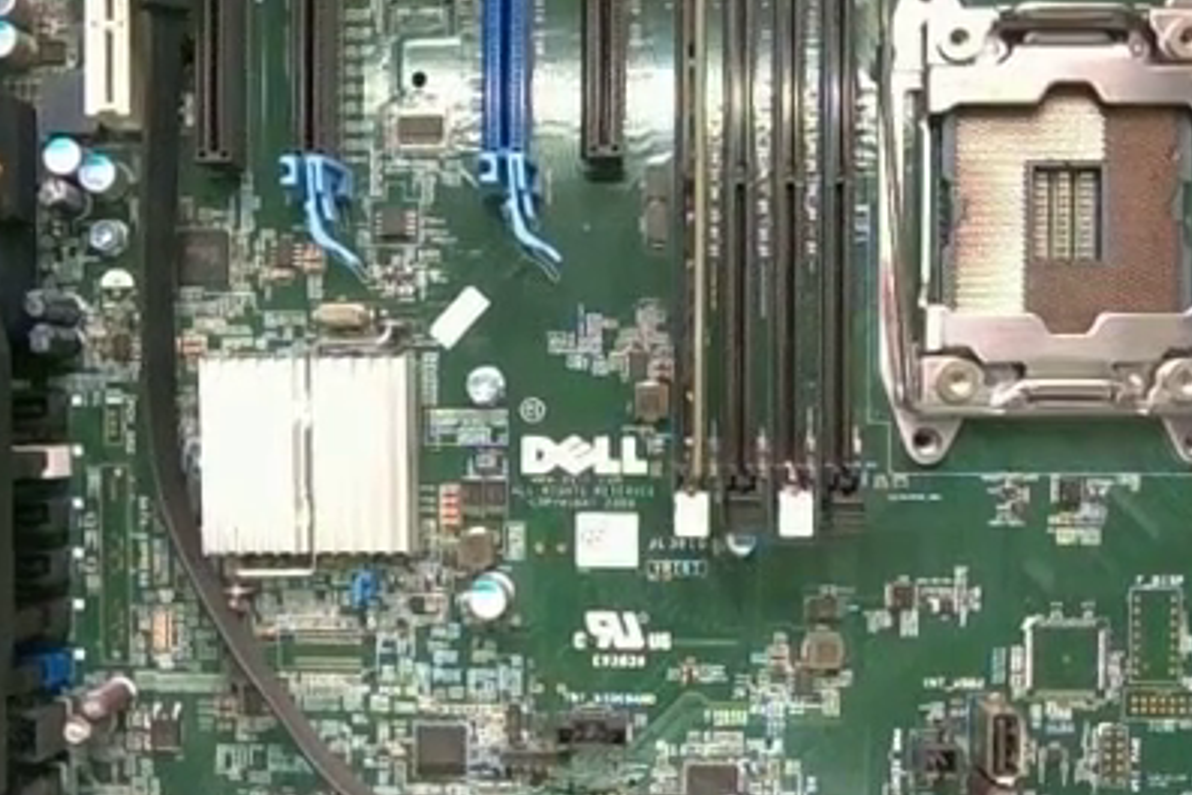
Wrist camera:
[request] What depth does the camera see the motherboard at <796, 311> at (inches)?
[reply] The estimated depth of the motherboard at <796, 311> from the camera is 9.8 in.
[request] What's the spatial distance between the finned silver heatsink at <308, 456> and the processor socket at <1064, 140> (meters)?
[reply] The 3D distance between the finned silver heatsink at <308, 456> and the processor socket at <1064, 140> comes to 0.172 m.
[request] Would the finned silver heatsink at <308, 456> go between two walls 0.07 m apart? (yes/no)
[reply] yes
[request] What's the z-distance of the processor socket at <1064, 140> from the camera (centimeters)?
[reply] From the lens, the processor socket at <1064, 140> is about 24.6 cm away.
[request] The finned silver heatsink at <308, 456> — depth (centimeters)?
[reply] In camera coordinates, the finned silver heatsink at <308, 456> has a depth of 25.1 cm.
